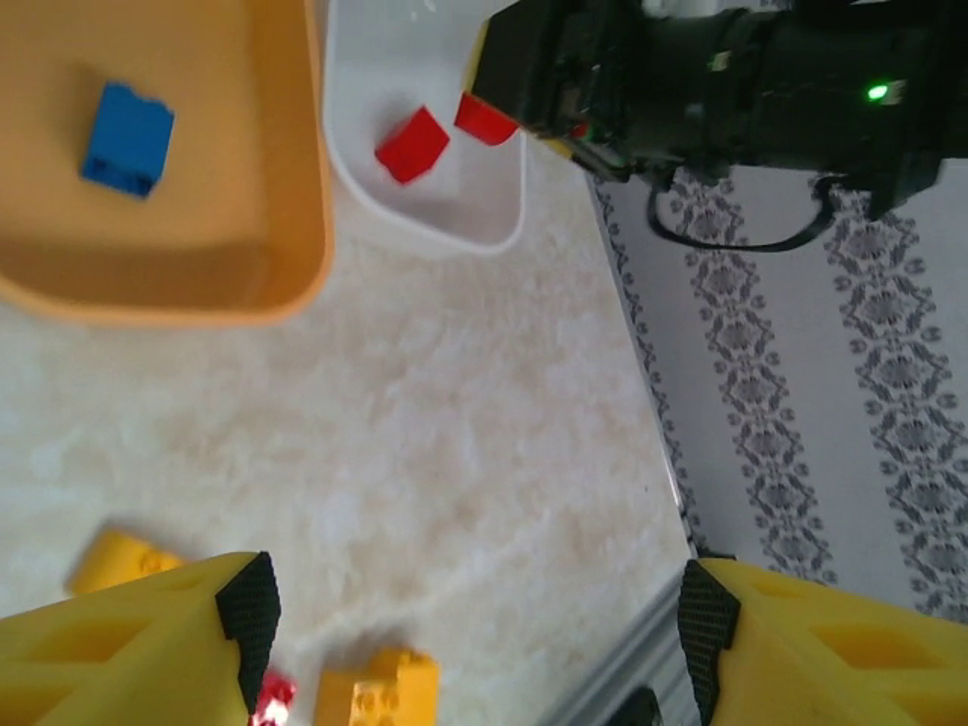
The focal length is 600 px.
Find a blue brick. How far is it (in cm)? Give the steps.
Position in the image: (132, 127)
Opposite edges: (117, 189), (142, 99)
Size in pixels = √((142 - 117)² + (189 - 99)²) = 93 px
Physical size ≈ 4.6 cm
Depth = focal length · physical size / size in pixels = 600 · 4.6 / 93 = 29.7 cm
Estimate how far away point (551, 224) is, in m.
0.552
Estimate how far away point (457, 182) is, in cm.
46.7
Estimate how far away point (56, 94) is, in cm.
29.4
